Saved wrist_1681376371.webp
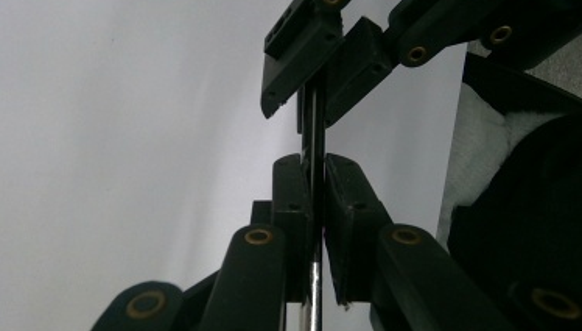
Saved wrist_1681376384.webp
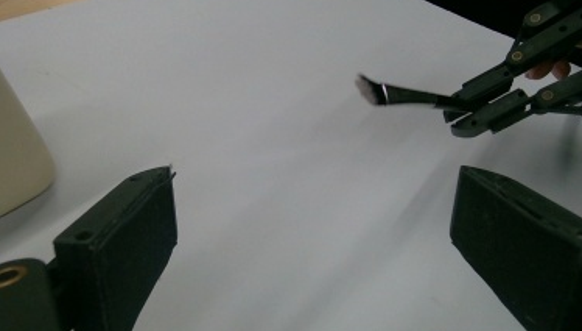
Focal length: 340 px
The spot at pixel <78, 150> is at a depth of 23.1 cm.
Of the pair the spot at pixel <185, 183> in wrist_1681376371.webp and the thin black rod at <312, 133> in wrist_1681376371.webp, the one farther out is the spot at pixel <185, 183> in wrist_1681376371.webp.
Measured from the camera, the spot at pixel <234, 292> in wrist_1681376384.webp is 18.8 cm away.
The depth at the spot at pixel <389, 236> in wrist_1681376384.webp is 22.5 cm.
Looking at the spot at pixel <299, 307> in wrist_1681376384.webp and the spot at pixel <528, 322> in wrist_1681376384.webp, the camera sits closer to the spot at pixel <528, 322> in wrist_1681376384.webp.
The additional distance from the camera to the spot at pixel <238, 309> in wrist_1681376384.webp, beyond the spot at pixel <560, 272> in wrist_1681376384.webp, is 11.9 cm.
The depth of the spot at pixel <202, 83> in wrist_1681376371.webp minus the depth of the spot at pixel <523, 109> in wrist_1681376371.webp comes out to -25.7 cm.
